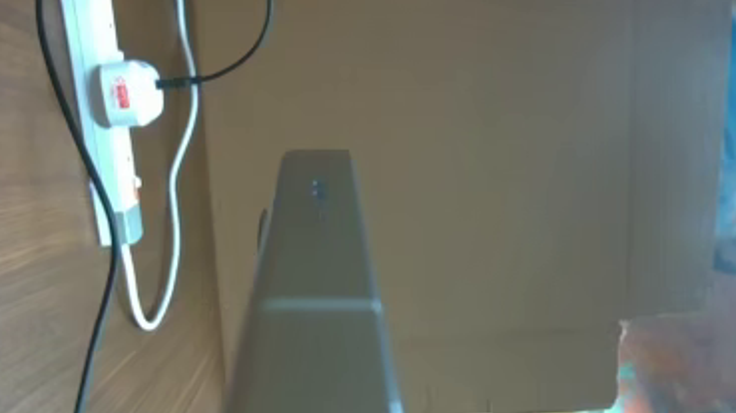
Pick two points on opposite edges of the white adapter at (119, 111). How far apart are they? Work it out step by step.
True size ≈ 6.3 cm
Opposite edges: (81, 118), (161, 105)
Size in the image = √((161 - 81)² + (118 - 105)²) = 81 px
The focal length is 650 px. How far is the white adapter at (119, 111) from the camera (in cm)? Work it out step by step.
Distance from the camera = focal length × true size / size in the image = 650 × 6.3 / 81 = 50.6 cm
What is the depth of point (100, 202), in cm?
52.5
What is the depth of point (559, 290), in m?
1.00
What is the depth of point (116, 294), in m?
0.57
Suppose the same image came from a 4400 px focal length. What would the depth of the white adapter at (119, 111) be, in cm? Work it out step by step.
Distance from the camera = focal length × true size / size in the image = 4400 × 6.3 / 81 = 342.2 cm
